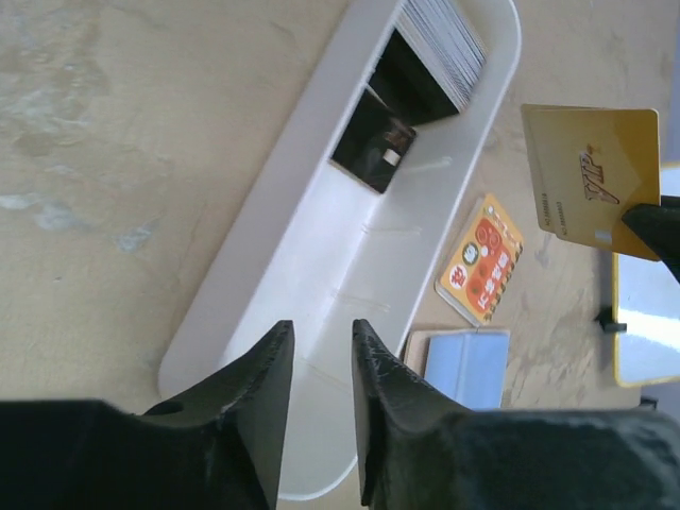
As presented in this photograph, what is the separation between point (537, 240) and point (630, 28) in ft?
1.17

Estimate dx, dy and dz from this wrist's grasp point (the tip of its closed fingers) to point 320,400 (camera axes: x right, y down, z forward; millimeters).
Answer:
(-8, 66, 117)

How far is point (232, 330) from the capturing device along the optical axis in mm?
184

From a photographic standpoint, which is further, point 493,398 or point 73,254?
point 493,398

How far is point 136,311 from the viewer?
23.1cm

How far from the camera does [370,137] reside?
30.3 centimetres

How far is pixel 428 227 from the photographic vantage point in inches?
10.49

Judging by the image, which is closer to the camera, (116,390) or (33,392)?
(33,392)

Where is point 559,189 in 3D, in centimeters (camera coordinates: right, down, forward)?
(11.2, -3.6, 21.5)

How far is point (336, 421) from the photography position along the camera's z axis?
24.7cm

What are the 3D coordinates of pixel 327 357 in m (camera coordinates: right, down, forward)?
(-0.012, 0.067, 0.283)

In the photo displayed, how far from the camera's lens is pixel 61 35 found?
0.20 meters

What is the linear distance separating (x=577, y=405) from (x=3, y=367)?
60.7 cm

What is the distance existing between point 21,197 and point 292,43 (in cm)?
18.3

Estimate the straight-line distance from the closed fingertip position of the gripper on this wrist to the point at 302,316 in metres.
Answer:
0.15

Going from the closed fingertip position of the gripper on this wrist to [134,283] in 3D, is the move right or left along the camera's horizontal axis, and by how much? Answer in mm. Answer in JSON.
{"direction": "left", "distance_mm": 109}

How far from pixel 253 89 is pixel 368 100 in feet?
0.28

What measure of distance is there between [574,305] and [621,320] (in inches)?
3.10

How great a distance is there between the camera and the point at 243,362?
10.0 cm

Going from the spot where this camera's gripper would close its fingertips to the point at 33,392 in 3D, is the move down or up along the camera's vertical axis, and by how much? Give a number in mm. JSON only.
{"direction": "down", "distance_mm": 43}

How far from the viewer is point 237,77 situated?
25.3 centimetres

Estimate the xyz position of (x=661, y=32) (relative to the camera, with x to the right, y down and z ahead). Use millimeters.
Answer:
(478, -342, 620)

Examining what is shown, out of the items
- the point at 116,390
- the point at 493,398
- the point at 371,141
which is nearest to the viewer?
the point at 116,390

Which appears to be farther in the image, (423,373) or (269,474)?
(423,373)

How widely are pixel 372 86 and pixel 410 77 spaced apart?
0.04m

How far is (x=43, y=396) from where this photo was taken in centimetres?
20.8

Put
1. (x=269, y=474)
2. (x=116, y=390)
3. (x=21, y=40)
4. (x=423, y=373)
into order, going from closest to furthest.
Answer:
1. (x=269, y=474)
2. (x=21, y=40)
3. (x=116, y=390)
4. (x=423, y=373)
